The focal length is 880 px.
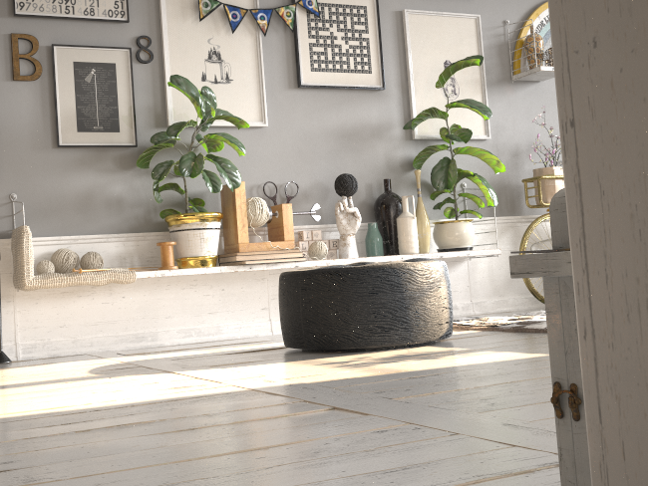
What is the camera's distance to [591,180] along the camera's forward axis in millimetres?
567

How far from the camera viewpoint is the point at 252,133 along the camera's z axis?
4907 mm

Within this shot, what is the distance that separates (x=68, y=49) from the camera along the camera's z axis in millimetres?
4420

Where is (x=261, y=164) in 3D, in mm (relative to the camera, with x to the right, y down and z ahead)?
(-350, -438, 4921)

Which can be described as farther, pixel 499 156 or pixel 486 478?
pixel 499 156

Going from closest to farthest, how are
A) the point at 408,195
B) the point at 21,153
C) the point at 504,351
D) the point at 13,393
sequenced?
the point at 13,393 → the point at 504,351 → the point at 21,153 → the point at 408,195

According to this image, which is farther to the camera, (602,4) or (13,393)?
(13,393)

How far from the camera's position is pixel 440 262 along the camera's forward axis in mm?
3657

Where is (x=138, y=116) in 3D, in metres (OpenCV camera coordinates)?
(-0.98, -0.67, 4.59)

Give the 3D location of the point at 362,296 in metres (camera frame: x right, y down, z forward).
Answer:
(0.15, 0.21, 3.45)

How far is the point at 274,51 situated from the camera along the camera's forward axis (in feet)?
16.4

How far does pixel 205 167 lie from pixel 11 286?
3.96 ft

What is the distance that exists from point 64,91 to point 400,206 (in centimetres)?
198

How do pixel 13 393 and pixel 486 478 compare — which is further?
pixel 13 393

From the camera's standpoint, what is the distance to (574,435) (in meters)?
0.94

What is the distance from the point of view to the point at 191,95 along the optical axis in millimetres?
4316

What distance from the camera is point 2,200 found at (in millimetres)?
4237

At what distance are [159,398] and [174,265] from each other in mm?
2242

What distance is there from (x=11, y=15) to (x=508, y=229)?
3.26 meters

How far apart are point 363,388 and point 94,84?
8.96 feet

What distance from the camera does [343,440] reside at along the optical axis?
1.68 meters

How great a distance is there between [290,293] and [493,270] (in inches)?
92.8

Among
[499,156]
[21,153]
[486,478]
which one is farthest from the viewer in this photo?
[499,156]
